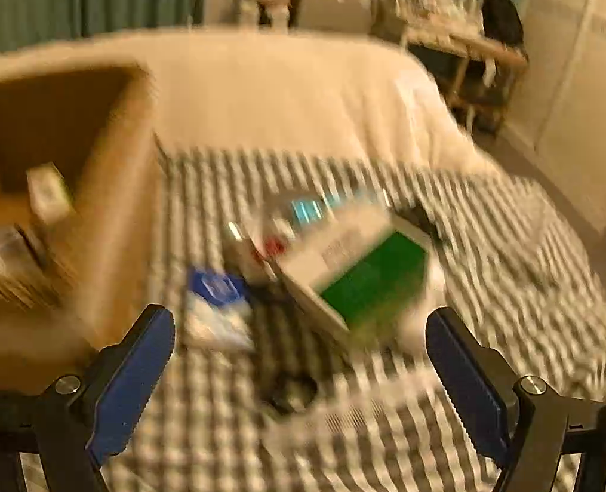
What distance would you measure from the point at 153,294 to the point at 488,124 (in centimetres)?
262.9

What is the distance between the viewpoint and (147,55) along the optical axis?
500mm

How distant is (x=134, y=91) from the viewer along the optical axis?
248mm

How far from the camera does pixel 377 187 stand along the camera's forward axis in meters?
0.432

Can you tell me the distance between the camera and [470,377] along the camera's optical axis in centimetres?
7.9

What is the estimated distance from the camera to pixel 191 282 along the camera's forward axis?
0.285 m

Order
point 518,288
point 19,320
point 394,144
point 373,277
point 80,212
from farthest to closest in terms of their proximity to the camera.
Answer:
point 394,144 → point 518,288 → point 373,277 → point 80,212 → point 19,320

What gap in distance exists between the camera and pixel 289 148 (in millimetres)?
456

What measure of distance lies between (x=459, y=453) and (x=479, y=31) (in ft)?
8.366

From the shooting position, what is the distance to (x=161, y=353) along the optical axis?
100 millimetres

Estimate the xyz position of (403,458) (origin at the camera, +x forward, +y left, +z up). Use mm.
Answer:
(234, -74, -160)

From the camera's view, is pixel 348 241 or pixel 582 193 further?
pixel 582 193

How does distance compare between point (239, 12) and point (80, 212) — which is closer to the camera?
point (80, 212)

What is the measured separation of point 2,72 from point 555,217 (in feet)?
3.081

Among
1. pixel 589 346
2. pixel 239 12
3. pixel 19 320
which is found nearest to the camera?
pixel 19 320

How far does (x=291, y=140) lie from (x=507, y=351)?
358mm

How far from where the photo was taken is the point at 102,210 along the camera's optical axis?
0.176 m

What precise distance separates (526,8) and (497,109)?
1179 millimetres

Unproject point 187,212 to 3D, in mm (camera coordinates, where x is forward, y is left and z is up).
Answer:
(370, 120, 34)

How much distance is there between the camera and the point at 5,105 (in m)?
0.276

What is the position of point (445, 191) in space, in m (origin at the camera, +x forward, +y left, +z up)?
(0.453, -0.188, 0.068)

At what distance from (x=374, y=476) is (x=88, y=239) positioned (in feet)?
0.782

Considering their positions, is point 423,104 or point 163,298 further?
point 423,104
